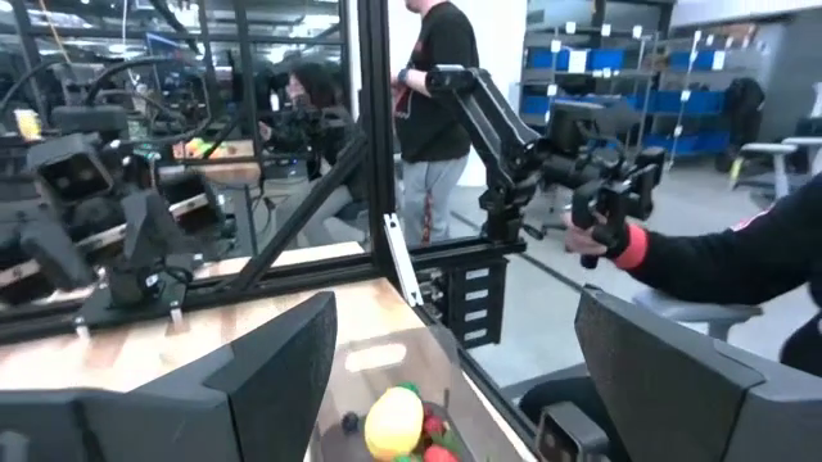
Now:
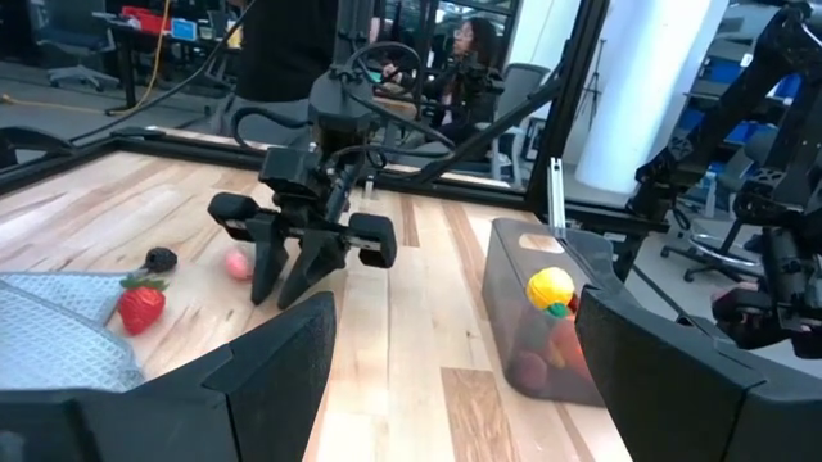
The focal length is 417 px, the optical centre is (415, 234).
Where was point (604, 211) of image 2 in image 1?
[459, 249]
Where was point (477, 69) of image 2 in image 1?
[311, 112]
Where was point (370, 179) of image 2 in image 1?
[174, 306]
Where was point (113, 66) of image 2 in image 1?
out of view
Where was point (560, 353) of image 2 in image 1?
out of view
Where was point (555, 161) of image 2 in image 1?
[389, 217]
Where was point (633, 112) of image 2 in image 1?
hidden
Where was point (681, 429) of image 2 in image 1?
on the gripper
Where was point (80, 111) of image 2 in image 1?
out of view
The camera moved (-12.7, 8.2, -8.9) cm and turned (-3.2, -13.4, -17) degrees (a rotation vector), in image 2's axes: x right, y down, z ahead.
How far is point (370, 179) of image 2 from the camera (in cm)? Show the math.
Same point in image 1: (174, 306)
Lens distortion: small
Corrected for the turn = (174, 306) rotated by (3.2, 13.4, 17) degrees = (284, 224)
Disparity in x = 284 - 370 = -86 px
Pixels from centre = 284 - 415 = -131 px
Depth = (focal length * move right - pixels from centre * move ahead) / disparity = (417 * (-12.7) - (-131) * (-8.9)) / (-86) = (-5295.9 - 1165.9) / (-86) = -6461.8 / (-86) = 75.1 cm
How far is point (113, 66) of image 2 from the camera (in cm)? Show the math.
Same point in image 1: out of view, so can't triangulate
Estimated depth: about 407.7 cm
